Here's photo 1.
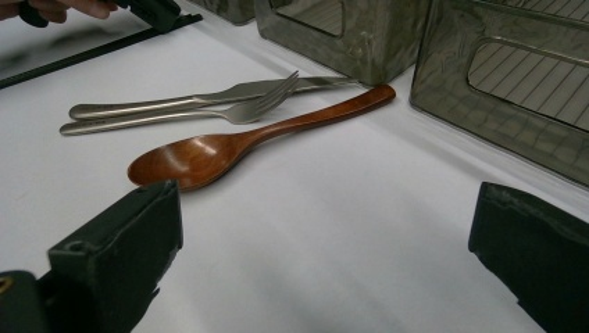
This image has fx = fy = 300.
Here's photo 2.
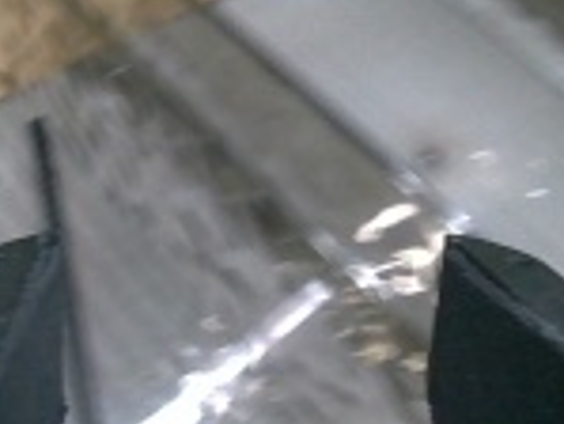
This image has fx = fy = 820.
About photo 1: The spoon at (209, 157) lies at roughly 0.187 meters from the camera.
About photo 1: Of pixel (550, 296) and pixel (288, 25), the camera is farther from pixel (288, 25).
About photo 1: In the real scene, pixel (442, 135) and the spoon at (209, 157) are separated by 0.147 meters, point to point.
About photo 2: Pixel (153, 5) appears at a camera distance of 0.248 meters.
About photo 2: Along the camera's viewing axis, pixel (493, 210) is 0.302 meters out.
